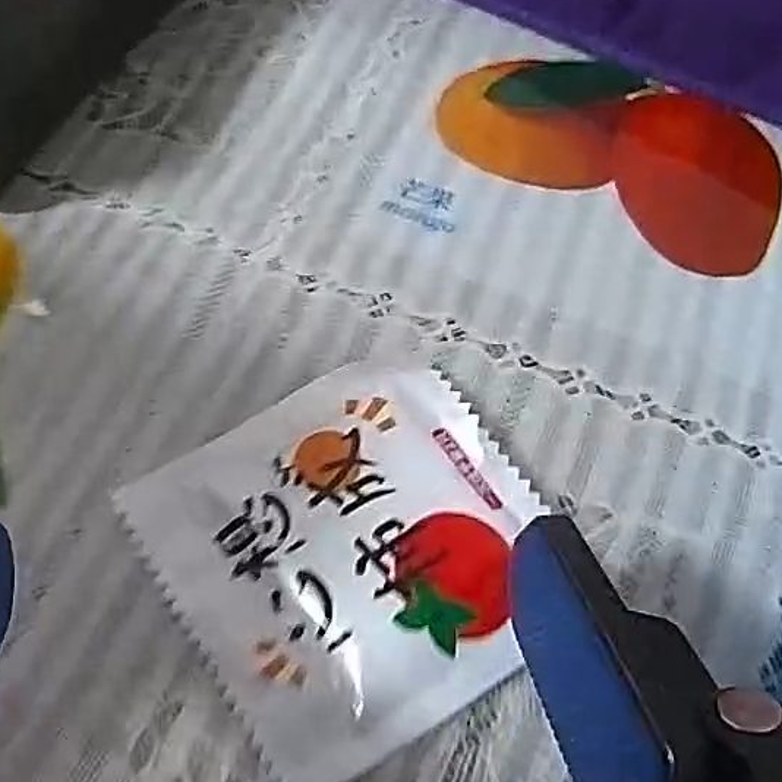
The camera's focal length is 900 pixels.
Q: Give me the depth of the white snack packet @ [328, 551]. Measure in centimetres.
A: 15.1
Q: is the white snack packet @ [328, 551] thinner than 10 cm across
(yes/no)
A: yes
